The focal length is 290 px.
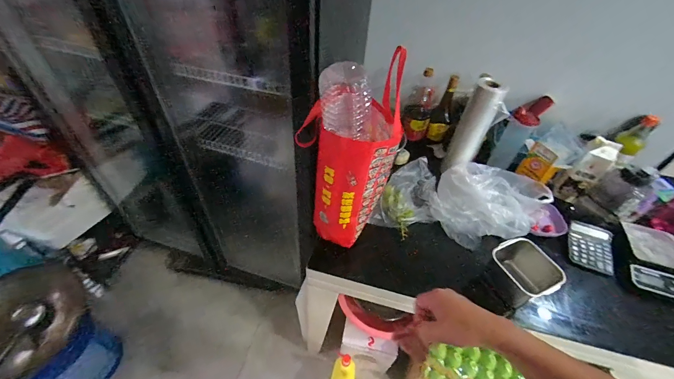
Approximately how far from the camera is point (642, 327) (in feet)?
2.570

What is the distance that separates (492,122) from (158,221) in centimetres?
151.9

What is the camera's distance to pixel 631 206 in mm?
894

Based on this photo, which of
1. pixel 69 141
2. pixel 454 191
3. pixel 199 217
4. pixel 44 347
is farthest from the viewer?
pixel 199 217

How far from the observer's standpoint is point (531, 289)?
0.791 metres

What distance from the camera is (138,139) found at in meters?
1.245

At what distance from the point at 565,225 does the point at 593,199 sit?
0.476 feet

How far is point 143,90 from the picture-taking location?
3.847ft

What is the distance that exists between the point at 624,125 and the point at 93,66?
6.303 ft

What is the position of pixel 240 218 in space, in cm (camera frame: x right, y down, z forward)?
(-45.8, 13.9, 138.1)

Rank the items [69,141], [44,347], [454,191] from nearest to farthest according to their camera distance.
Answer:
[454,191] → [44,347] → [69,141]

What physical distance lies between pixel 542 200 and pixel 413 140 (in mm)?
500

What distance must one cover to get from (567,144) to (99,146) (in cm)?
173.1

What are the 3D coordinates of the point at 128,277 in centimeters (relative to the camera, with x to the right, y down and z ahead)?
(-106.7, 45.1, 148.0)

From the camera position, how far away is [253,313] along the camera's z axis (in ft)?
4.873

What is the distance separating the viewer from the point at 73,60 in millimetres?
1038

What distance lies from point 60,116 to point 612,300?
190.5 cm

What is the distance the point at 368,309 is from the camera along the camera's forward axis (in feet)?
3.430

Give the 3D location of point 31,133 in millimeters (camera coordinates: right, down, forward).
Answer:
(-1108, -204, 1051)

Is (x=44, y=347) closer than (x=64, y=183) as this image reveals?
Yes

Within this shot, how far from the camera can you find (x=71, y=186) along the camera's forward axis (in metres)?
1.165

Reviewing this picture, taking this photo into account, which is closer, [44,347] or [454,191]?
[454,191]
